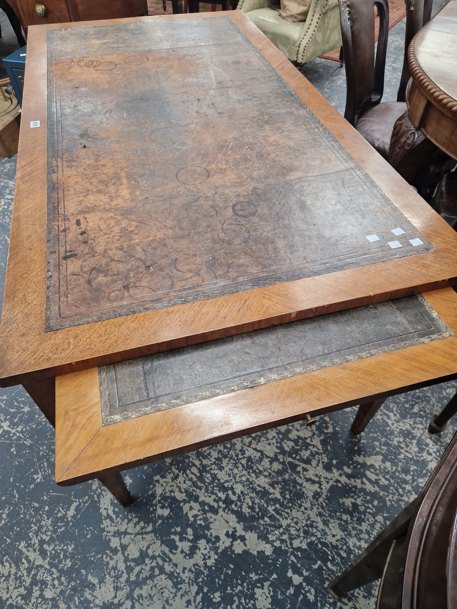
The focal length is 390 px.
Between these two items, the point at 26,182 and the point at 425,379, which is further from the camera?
the point at 26,182

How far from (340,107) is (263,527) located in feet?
9.05

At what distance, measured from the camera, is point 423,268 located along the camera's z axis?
1000mm

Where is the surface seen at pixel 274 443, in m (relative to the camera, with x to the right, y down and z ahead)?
(0.16, 0.48, 1.33)

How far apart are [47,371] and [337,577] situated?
889mm

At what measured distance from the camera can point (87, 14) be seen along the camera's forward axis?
2578 millimetres

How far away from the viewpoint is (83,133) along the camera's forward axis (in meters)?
1.38

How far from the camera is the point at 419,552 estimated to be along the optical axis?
500 millimetres

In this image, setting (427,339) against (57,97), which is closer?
(427,339)

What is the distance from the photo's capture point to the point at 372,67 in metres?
1.67

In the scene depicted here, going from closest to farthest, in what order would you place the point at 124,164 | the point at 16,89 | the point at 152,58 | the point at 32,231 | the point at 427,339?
the point at 427,339 → the point at 32,231 → the point at 124,164 → the point at 152,58 → the point at 16,89

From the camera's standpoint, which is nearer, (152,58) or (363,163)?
(363,163)

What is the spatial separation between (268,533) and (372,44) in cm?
190

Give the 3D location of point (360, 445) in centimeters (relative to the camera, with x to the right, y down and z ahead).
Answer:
(45, 48, 133)

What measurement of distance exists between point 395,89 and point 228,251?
2829 mm

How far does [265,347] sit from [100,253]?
492 millimetres

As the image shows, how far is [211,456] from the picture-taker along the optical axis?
4.27ft

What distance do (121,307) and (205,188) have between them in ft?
1.64

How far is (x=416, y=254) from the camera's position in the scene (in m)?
1.03

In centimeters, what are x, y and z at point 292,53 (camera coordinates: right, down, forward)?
(46, -182, 281)

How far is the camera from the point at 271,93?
1580 mm

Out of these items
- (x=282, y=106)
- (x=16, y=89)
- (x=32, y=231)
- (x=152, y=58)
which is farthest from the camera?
(x=16, y=89)

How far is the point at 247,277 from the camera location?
0.97 meters
